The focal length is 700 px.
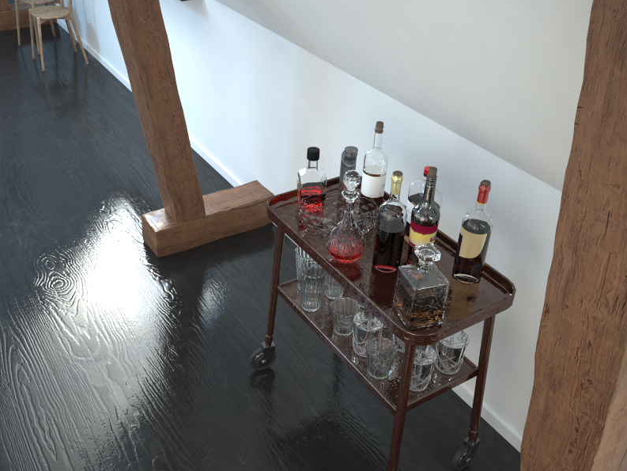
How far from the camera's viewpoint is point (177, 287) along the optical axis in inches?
119

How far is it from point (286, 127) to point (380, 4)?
1.41 m

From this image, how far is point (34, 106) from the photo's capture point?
4466 millimetres

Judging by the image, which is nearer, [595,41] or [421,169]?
[595,41]

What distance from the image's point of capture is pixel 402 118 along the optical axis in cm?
243

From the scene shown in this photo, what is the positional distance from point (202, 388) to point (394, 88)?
1.26 meters

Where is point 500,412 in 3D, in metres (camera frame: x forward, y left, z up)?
(2.45, -0.63, -0.60)

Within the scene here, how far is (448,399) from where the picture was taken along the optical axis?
258 centimetres

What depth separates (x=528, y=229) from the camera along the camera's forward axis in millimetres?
2093

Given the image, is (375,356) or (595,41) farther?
(375,356)

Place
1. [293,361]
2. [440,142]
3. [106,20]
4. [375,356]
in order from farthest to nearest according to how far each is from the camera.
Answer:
[106,20]
[293,361]
[440,142]
[375,356]

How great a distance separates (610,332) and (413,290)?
0.69 metres

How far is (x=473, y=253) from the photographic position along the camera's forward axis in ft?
6.33

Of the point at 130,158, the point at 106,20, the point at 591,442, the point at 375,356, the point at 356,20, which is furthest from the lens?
the point at 106,20

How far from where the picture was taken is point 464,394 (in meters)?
2.57

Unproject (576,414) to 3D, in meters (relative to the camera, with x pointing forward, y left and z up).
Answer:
(1.25, -0.45, -0.31)

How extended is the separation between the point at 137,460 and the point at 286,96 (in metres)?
1.60

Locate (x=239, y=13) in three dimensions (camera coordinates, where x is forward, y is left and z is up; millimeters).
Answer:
(3156, 335, 1014)

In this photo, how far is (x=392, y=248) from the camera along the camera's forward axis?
1.96 metres

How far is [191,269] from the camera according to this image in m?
3.13

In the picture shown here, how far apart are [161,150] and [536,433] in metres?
2.01

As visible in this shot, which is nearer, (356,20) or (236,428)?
(356,20)

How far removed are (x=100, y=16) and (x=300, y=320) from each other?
123 inches
